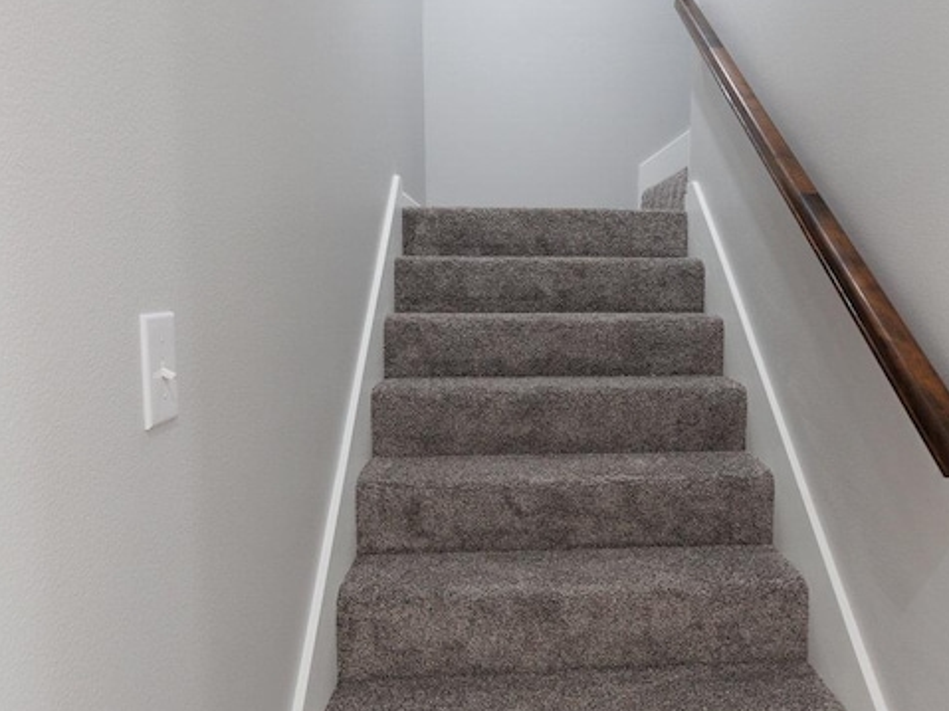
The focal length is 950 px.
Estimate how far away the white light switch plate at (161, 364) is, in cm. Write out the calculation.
Edges: (156, 313), (161, 427)
Actual size ≈ 11.1 cm
Size in pixels = √((161 - 156)² + (427 - 313)²) = 114 px
Depth = focal length × actual size / size in pixels = 950 × 11.1 / 114 = 92.5 cm
